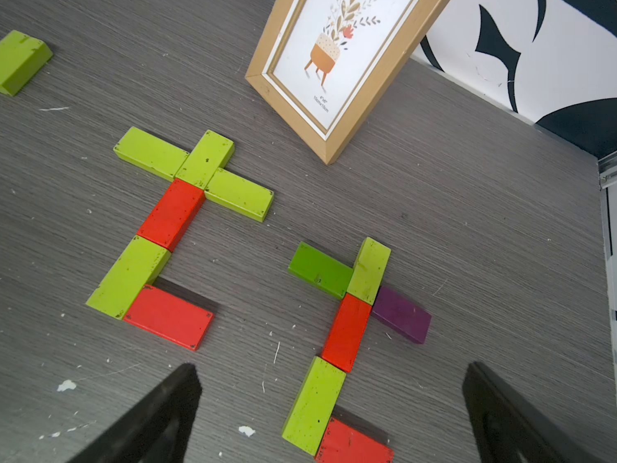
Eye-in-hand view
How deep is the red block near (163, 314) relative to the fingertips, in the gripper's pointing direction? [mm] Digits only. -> 104
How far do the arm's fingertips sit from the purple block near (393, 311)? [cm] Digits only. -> 18.6
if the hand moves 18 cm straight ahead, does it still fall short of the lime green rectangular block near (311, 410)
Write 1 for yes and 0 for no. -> 0
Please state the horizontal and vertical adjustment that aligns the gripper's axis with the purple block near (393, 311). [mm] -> right by 54; down by 108
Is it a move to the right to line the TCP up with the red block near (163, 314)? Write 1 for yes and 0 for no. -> 0
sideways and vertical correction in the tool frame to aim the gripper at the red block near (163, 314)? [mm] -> left by 142; down by 77
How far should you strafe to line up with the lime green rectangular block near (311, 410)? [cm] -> left by 2.2
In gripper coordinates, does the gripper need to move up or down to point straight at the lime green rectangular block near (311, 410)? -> down
